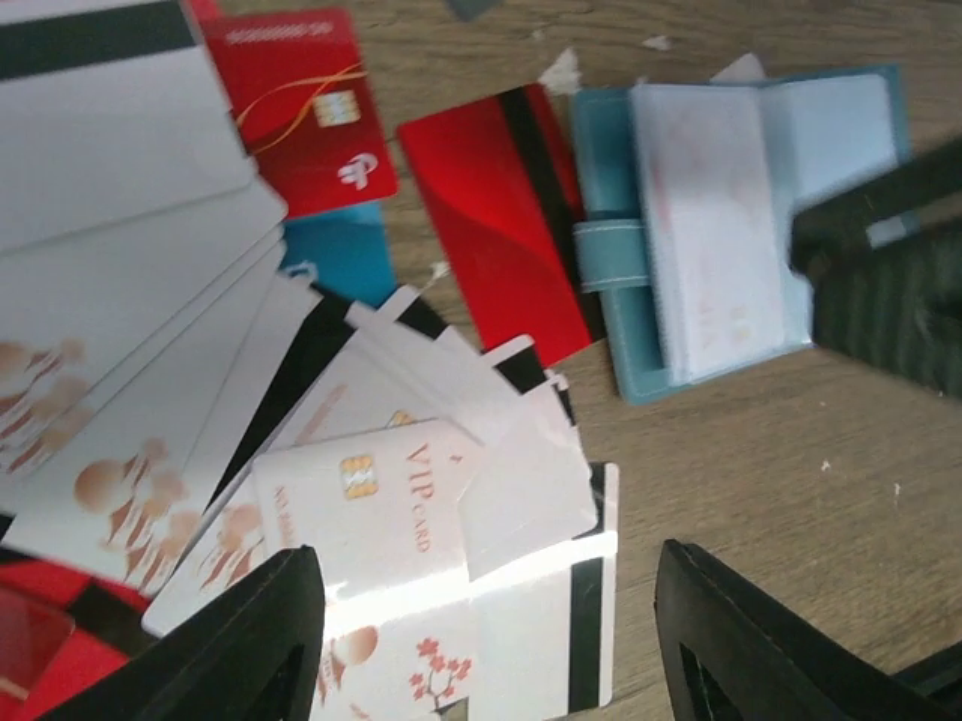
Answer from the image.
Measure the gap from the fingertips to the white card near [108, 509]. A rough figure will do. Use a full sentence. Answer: Right now, the white card near [108, 509] is 4 in from the gripper tips.
